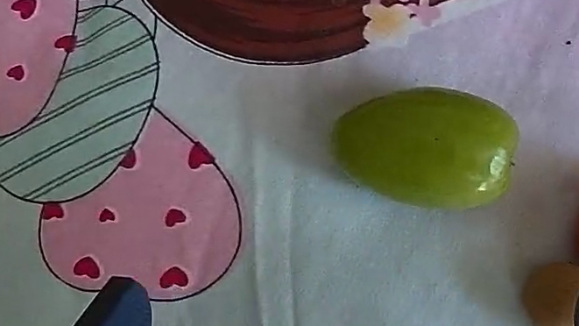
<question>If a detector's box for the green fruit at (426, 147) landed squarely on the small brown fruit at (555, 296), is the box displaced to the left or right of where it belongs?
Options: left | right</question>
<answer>right</answer>
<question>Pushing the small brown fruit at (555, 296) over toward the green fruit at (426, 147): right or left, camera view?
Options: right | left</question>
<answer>left</answer>
